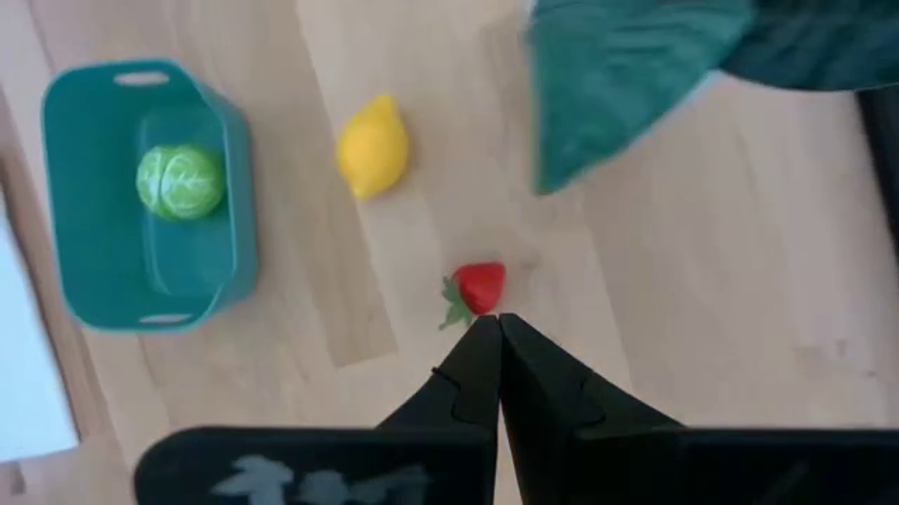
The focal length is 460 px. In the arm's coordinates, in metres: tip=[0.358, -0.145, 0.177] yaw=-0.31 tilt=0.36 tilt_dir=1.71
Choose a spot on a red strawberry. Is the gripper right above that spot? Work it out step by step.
Red strawberry: pixel (472, 288)
Spot straight below the gripper: (519, 271)
Offset right in the picture ≈ -0.025 m
Offset up in the picture ≈ -0.008 m
Picture right, in the arm's axes = (cos(yaw), sin(yaw)) = (cos(-0.31), sin(-0.31)) = (0.952, -0.305)
Picture up, in the arm's axes = (-sin(yaw), cos(yaw)) = (0.305, 0.952)
Move = offset right × picture right + offset up × picture up = -0.025 × (0.952, -0.305) + (-0.008) × (0.305, 0.952) = (-0.026, 0.000) m
Goal = tip + move = (0.358, -0.145) + (-0.026, 0.000) = (0.332, -0.145) m
Distance to move = √((-0.026)² + 0.000²) = 0.026 m
Lined up (within 0.02 m)? 0.026 ≥ 0.02, so no
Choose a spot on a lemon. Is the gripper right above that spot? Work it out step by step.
Lemon: pixel (372, 142)
Spot straight below the gripper: (519, 271)
Offset right in the picture ≈ -0.081 m
Offset up in the picture ≈ 0.076 m
Picture right, in the arm's axes = (cos(yaw), sin(yaw)) = (cos(-0.31), sin(-0.31)) = (0.952, -0.305)
Picture up, in the arm's axes = (-sin(yaw), cos(yaw)) = (0.305, 0.952)
Move = offset right × picture right + offset up × picture up = -0.081 × (0.952, -0.305) + 0.076 × (0.305, 0.952) = (-0.054, 0.097) m
Goal = tip + move = (0.358, -0.145) + (-0.054, 0.097) = (0.304, -0.048) m
Distance to move = √((-0.054)² + 0.097²) = 0.111 m
Lined up (within 0.02 m)? 0.111 ≥ 0.02, so no
